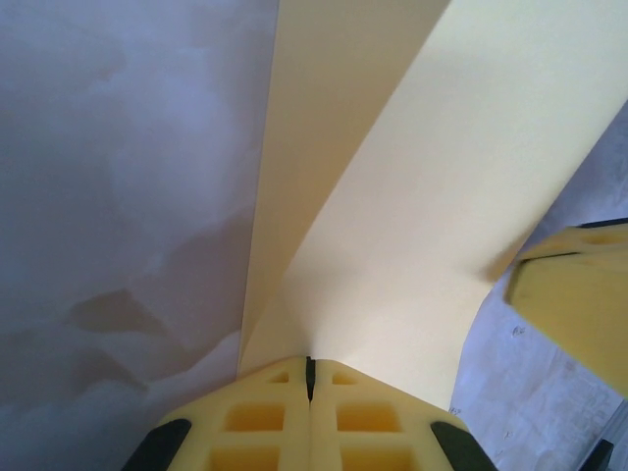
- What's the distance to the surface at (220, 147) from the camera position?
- about 2.7 inches
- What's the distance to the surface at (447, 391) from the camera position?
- about 5.8 inches
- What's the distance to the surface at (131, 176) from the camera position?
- about 2.4 inches
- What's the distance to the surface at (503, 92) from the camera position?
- about 4.3 inches
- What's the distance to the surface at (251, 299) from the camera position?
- about 3.2 inches
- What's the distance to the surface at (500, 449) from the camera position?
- about 8.2 inches
